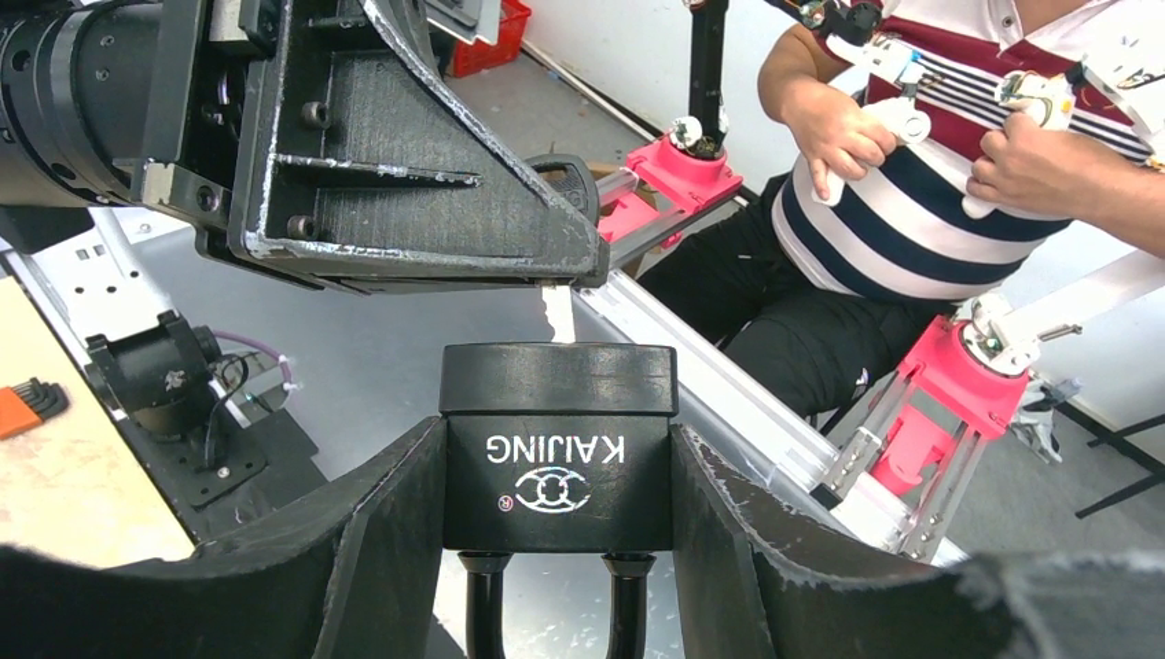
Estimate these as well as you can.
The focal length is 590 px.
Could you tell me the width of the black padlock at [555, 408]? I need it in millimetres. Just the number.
49
